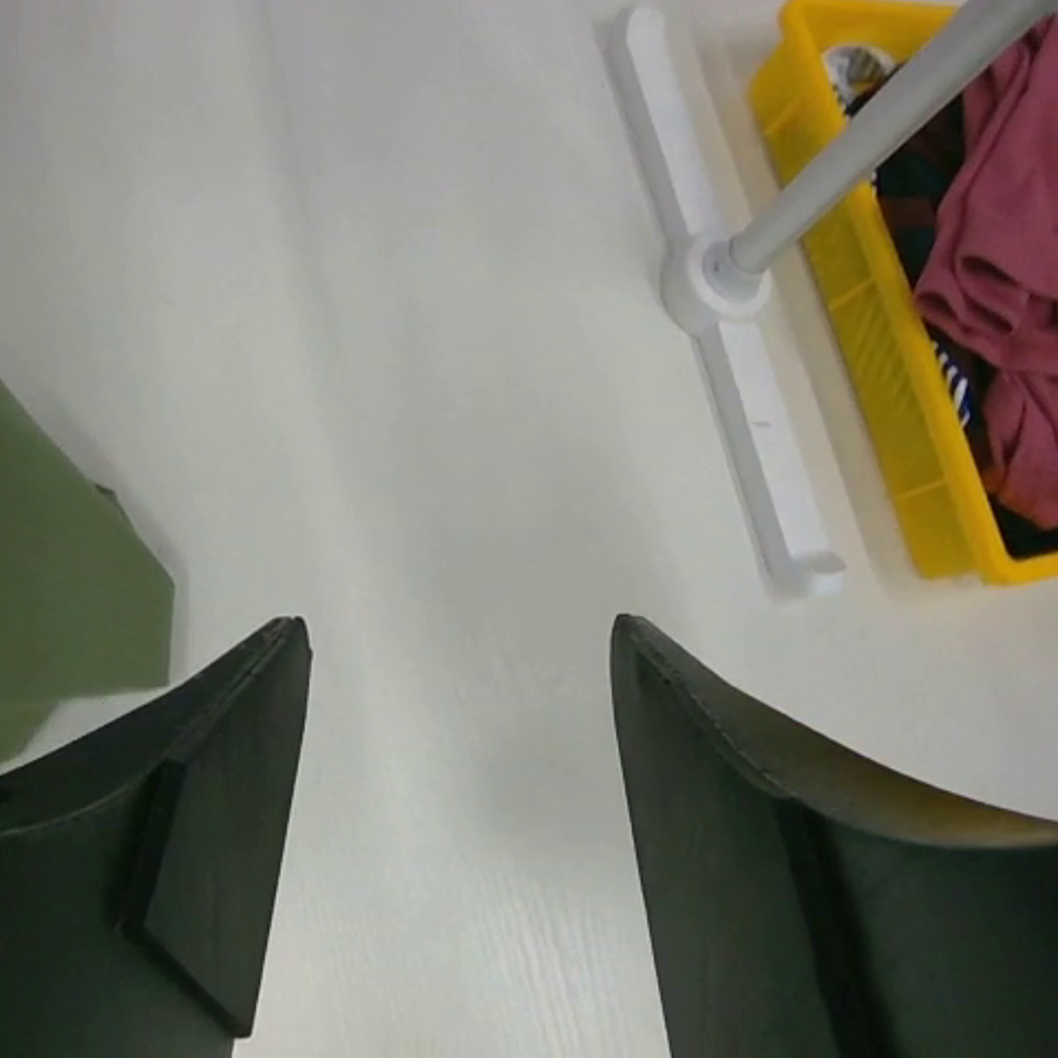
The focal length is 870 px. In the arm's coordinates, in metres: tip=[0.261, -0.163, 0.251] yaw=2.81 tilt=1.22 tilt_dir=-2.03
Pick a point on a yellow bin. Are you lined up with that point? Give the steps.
Yellow bin: at (917, 438)
Spot straight below the gripper: (278, 747)
Gap right in the picture: about 0.339 m
Gap up in the picture: about 0.172 m
Picture right, in the arm's axes = (cos(yaw), sin(yaw)) = (cos(2.81), sin(2.81)) = (-0.946, 0.326)
Picture up, in the arm's axes = (-sin(yaw), cos(yaw)) = (-0.326, -0.946)
Move = gap right * picture right + gap up * picture up = 0.339 * (-0.946, 0.326) + 0.172 * (-0.326, -0.946) = (-0.377, -0.052) m
New position = tip + move = (0.261, -0.163) + (-0.377, -0.052) = (-0.116, -0.215) m
Length of the move = sqrt((-0.377)^2 + (-0.052)^2) = 0.381 m
Lined up (within 0.02 m)? 0.381 >= 0.02, so no
